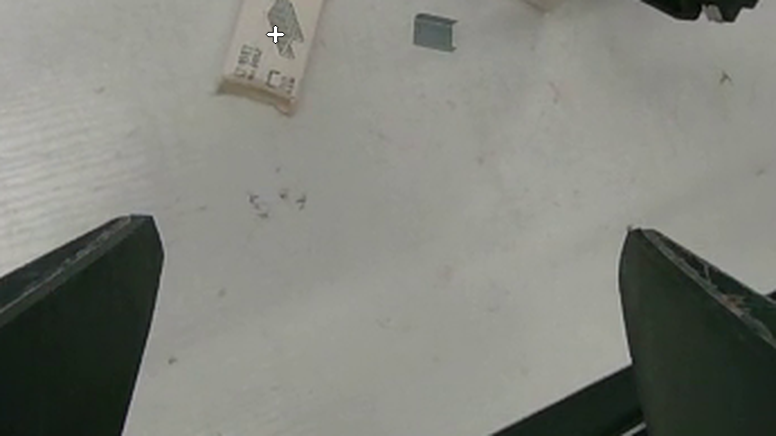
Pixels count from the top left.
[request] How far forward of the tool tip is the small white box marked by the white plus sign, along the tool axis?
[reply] 0.161 m
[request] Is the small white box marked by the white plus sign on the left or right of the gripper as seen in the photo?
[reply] left
